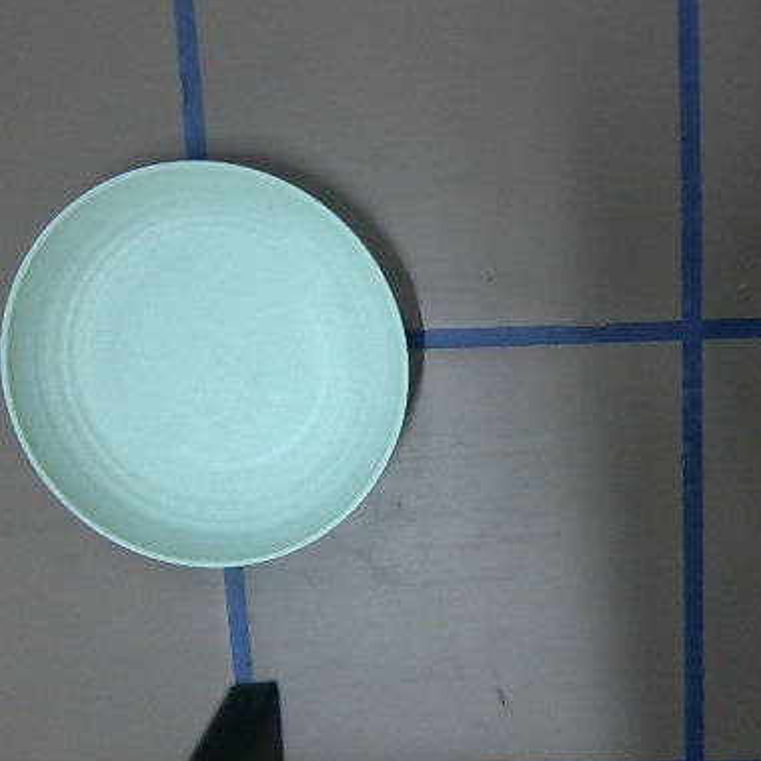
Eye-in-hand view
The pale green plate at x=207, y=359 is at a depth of 18.6 inches.
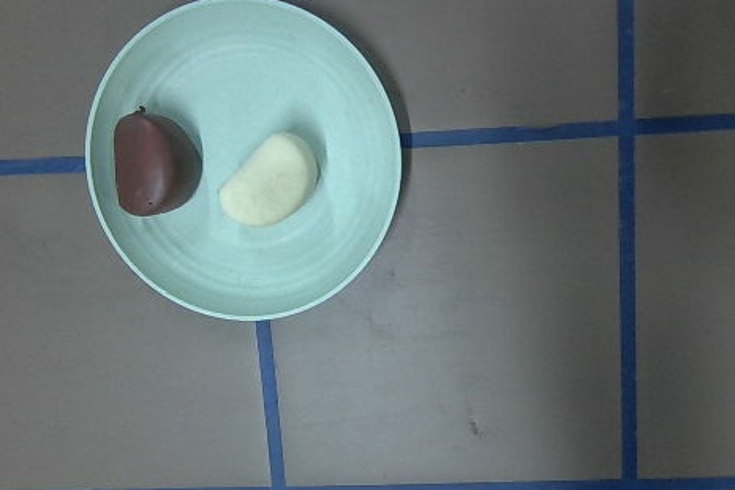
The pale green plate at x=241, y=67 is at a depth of 18.4 inches.
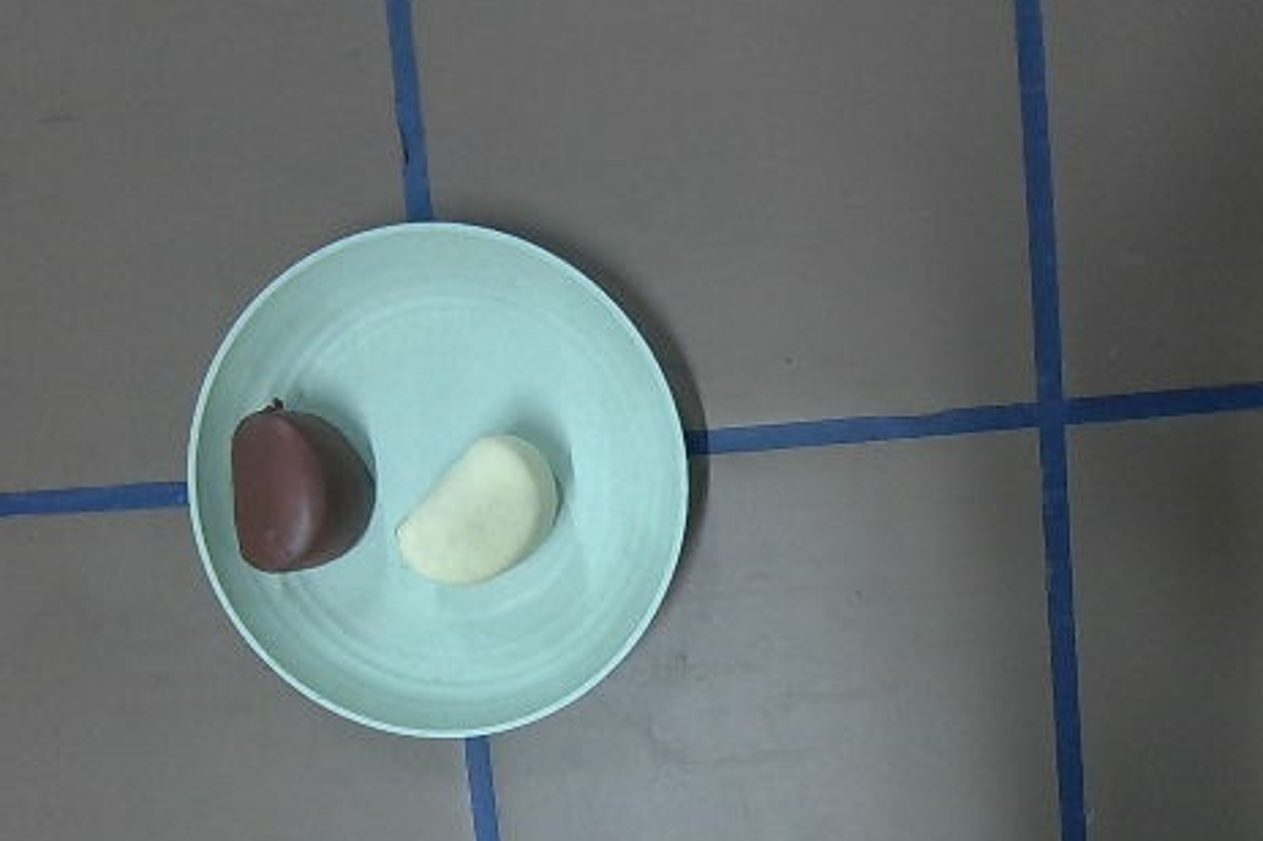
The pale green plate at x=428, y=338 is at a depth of 20.0 inches.
